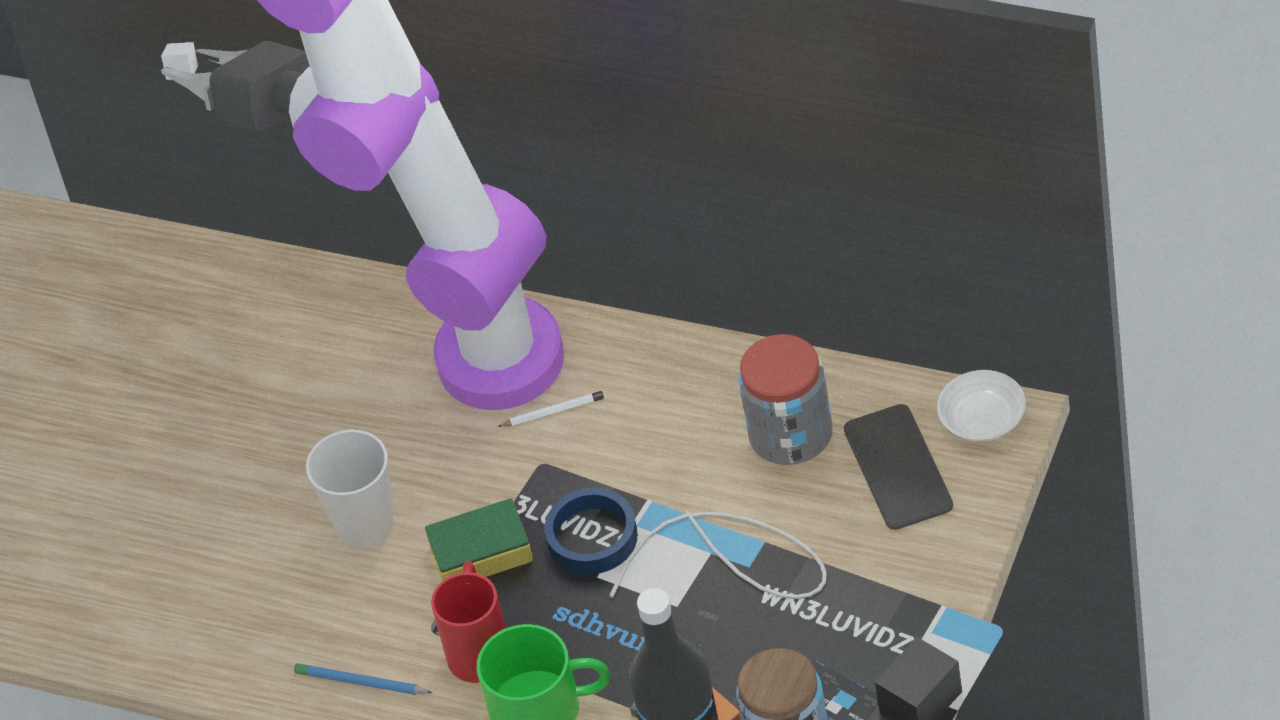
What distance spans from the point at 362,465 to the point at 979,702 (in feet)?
3.532

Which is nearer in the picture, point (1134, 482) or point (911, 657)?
point (911, 657)

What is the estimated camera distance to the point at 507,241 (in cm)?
481.2

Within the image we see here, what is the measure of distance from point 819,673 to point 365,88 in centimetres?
73.7

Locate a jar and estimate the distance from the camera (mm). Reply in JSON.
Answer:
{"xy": [785, 399], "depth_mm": 4758}

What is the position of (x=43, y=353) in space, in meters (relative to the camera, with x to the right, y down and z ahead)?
(-0.646, -0.007, 5.072)

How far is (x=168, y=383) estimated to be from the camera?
5022 millimetres

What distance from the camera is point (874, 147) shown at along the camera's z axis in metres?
4.853

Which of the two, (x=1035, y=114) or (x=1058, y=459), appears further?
(x=1058, y=459)

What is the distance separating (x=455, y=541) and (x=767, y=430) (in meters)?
0.339

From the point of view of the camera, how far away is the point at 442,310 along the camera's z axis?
4.848m

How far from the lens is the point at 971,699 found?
5.605 m

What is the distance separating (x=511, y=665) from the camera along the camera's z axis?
184.91 inches

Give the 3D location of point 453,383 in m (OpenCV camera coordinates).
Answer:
(-0.196, 0.025, 4.929)

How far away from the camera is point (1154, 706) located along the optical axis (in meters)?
5.655

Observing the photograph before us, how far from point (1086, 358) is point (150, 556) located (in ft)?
3.339

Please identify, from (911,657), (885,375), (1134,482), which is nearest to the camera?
(911,657)

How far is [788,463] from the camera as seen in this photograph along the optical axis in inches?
190.31
